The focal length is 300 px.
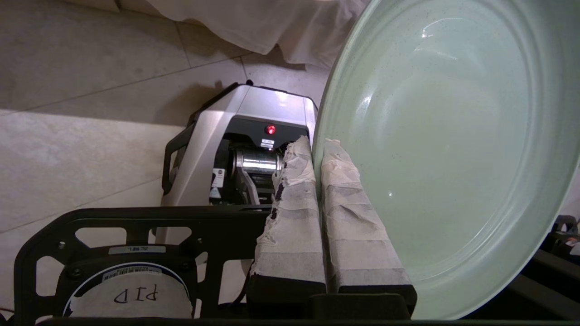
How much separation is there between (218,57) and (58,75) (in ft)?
1.555

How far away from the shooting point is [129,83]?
0.926 meters

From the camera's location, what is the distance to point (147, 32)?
2.980 ft

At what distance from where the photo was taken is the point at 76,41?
0.844 m

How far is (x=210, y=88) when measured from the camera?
1.033 m

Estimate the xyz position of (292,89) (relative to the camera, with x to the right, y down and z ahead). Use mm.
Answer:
(3, -308, 1163)

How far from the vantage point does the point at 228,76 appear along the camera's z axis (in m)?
1.048

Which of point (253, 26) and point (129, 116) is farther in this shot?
point (129, 116)

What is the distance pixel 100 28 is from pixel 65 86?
20.1 cm

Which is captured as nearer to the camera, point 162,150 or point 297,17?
point 297,17

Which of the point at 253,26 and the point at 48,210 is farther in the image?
the point at 48,210

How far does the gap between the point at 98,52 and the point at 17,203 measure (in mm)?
522

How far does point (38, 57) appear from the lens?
2.695 ft

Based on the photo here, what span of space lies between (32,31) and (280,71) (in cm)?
74.5

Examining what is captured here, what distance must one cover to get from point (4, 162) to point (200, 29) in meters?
0.707

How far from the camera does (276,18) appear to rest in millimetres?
650

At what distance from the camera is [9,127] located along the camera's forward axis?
836mm

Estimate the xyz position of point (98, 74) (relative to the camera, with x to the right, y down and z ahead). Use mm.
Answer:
(-588, -283, 887)

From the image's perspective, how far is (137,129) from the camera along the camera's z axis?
0.972m

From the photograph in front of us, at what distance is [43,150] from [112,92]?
0.266m

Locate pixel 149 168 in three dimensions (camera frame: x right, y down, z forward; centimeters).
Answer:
(-49.5, 0.3, 102.3)
